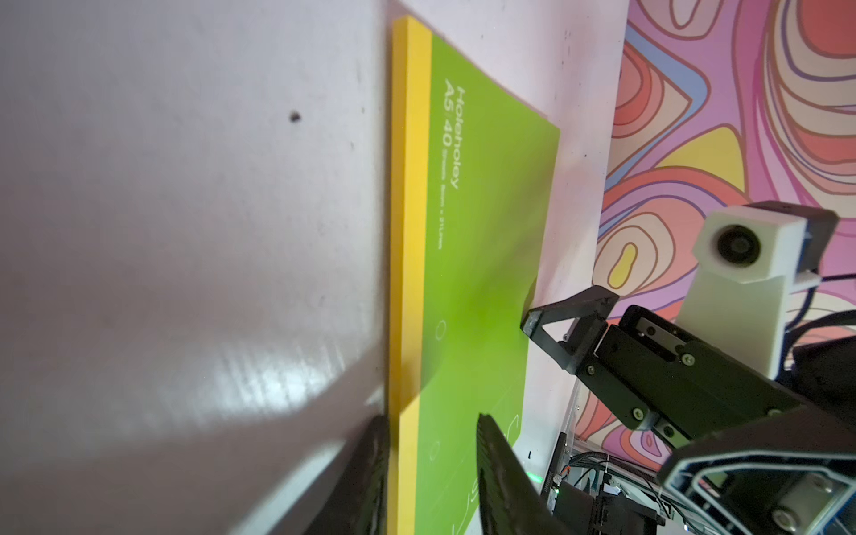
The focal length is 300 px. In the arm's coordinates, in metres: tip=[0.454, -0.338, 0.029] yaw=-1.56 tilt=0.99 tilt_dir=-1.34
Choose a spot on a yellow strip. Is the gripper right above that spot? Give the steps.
Yellow strip: pixel (411, 36)
Spot straight below the gripper: (408, 420)
Error right in the image ≈ 0.001 m
Error up in the image ≈ 0.104 m
Image right, in the arm's axes = (cos(yaw), sin(yaw)) = (cos(-1.56), sin(-1.56)) = (0.011, -1.000)
Image up, in the arm's axes = (-sin(yaw), cos(yaw)) = (1.000, 0.011)
Move = error right * image right + error up * image up = 0.001 * (0.011, -1.000) + 0.104 * (1.000, 0.011) = (0.104, 0.000) m
New position = tip + move = (0.454, -0.338) + (0.104, 0.000) = (0.558, -0.338) m
Distance to move = sqrt(0.104^2 + 0.000^2) = 0.104 m
Lined up (within 0.02 m)? 0.104 >= 0.02, so no
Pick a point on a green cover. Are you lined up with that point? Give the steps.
Green cover: pixel (488, 201)
Spot straight below the gripper: (408, 420)
Error right in the image ≈ 0.054 m
Error up in the image ≈ 0.063 m
Image right, in the arm's axes = (cos(yaw), sin(yaw)) = (cos(-1.56), sin(-1.56)) = (0.011, -1.000)
Image up, in the arm's axes = (-sin(yaw), cos(yaw)) = (1.000, 0.011)
Move = error right * image right + error up * image up = 0.054 * (0.011, -1.000) + 0.063 * (1.000, 0.011) = (0.064, -0.053) m
New position = tip + move = (0.454, -0.338) + (0.064, -0.053) = (0.518, -0.391) m
Distance to move = sqrt(0.064^2 + (-0.053)^2) = 0.083 m
Lined up (within 0.02 m)? 0.083 >= 0.02, so no
